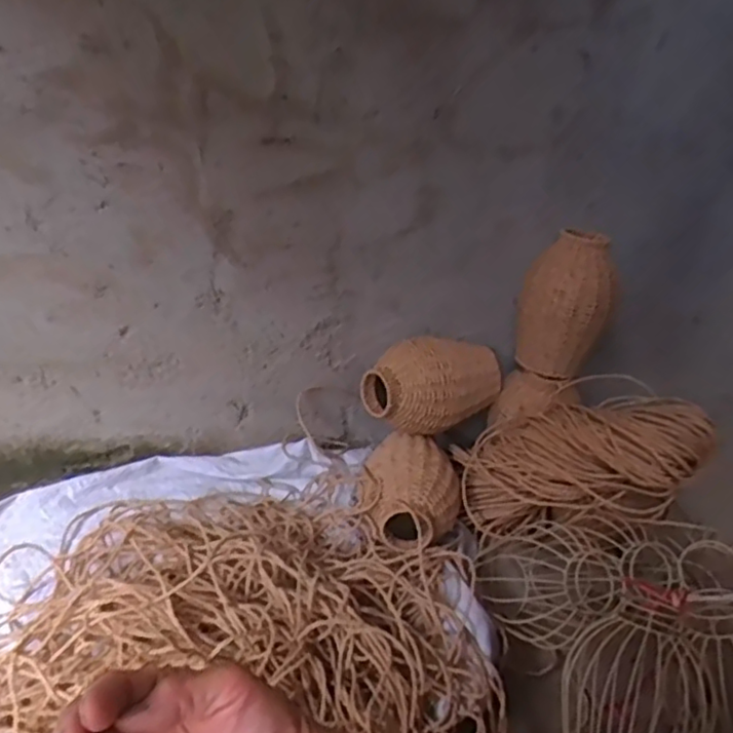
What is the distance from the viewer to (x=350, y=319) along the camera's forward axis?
49.10 inches

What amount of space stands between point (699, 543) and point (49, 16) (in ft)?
3.78

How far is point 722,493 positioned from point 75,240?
1.47m

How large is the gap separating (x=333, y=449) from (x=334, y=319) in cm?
30.3

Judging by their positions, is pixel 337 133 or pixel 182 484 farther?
pixel 182 484

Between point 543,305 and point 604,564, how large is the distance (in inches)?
19.67

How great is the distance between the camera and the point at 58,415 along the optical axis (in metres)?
1.18

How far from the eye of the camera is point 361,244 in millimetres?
1170

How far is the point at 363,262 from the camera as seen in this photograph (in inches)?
47.04

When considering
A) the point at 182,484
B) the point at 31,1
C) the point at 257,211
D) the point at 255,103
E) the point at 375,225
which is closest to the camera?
the point at 31,1

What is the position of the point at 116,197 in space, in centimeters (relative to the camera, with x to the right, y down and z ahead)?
(-37.4, -25.3, 96.7)

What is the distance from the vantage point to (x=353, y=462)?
1.32m

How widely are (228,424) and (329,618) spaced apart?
1.612ft

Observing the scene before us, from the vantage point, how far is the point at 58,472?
49.41 inches

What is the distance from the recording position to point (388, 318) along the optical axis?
1313 millimetres

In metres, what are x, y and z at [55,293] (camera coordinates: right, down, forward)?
(-0.501, -0.118, 1.043)

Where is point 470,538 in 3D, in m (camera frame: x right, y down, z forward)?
(0.193, 0.318, 1.198)

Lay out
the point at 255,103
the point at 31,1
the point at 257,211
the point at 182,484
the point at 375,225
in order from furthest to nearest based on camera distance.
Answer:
the point at 182,484, the point at 375,225, the point at 257,211, the point at 255,103, the point at 31,1

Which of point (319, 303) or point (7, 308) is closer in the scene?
point (7, 308)

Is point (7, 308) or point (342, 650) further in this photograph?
point (7, 308)

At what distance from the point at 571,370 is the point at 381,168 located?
1.892 ft

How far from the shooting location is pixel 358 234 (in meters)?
1.15

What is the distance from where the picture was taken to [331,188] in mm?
1076
